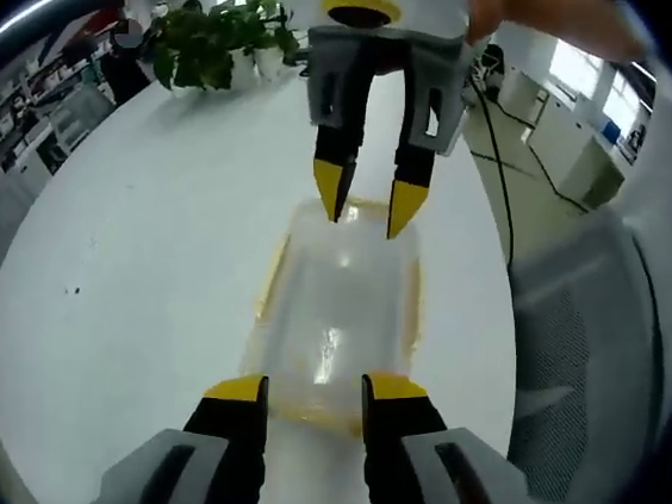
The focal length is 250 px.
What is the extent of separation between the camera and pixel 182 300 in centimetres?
23.8

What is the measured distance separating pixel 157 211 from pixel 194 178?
0.080 meters

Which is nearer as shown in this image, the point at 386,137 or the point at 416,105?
the point at 416,105

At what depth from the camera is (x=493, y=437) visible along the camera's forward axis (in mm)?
165

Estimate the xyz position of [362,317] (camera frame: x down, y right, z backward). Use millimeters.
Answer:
(63, 26, -238)

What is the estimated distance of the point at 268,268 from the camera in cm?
26.3

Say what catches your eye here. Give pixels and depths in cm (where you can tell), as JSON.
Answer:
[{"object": "clear plastic food container", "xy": [338, 316]}, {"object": "grey mesh chair", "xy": [584, 338]}, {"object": "white table", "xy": [130, 231], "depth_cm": 28.7}, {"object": "black cable", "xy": [495, 147]}]

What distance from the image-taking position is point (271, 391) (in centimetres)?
19.7

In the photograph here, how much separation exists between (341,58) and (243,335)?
0.783 ft

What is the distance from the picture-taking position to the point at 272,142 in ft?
1.274

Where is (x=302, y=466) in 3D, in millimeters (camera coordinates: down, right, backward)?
(186, -28, -159)

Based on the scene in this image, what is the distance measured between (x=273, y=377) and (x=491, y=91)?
13.043 ft

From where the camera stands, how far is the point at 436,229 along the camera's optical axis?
0.299 m

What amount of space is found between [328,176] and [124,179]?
1.538ft

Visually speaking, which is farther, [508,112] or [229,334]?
[508,112]

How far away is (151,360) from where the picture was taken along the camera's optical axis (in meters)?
0.199

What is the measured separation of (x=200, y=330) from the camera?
22.3cm

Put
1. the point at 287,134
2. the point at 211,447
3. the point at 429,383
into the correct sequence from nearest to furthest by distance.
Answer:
the point at 211,447 < the point at 429,383 < the point at 287,134
